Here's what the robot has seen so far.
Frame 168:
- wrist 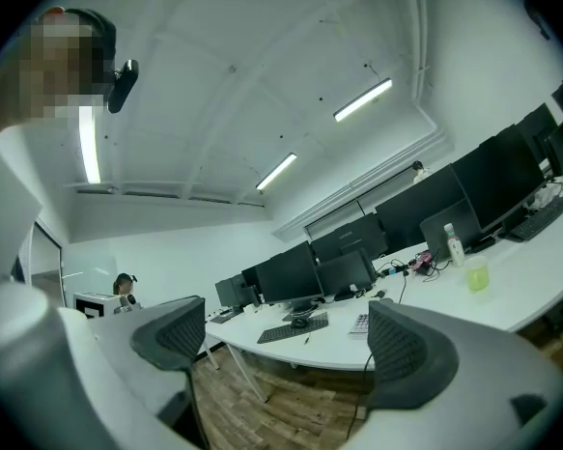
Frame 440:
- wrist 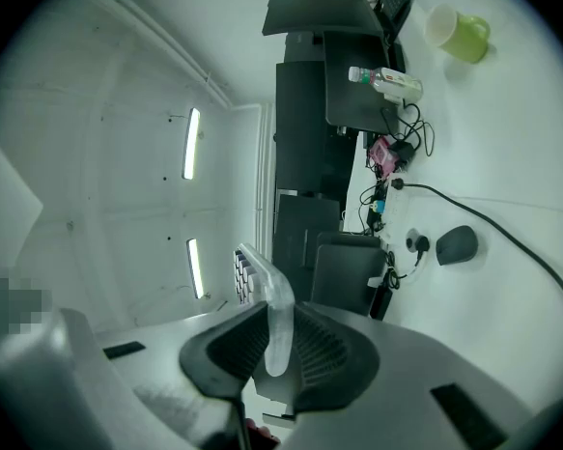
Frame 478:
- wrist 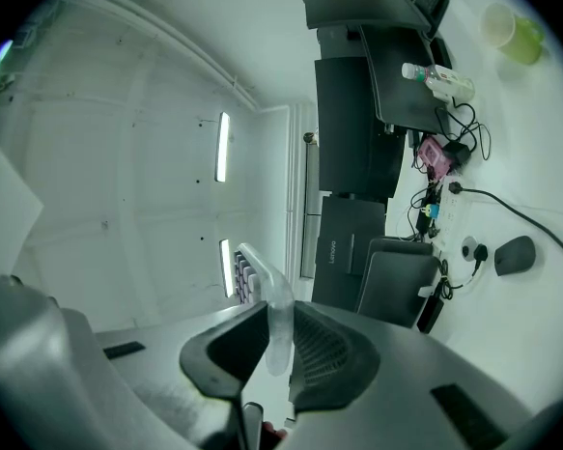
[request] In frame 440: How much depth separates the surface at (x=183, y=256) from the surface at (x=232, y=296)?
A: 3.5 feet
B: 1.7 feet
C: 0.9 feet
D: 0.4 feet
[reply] A
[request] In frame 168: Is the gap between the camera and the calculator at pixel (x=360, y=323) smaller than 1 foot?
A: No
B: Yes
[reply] A
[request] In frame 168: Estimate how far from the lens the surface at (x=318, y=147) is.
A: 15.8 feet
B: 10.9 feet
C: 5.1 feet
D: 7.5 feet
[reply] B
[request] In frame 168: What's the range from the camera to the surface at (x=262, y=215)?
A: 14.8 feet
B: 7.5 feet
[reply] A
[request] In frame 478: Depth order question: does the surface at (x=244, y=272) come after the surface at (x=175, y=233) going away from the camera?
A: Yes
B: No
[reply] B
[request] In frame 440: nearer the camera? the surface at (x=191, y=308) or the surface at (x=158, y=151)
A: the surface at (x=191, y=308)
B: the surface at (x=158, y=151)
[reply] B
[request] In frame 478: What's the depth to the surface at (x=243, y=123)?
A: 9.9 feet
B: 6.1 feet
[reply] A
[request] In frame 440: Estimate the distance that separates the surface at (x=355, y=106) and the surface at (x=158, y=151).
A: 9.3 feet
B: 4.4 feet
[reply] A
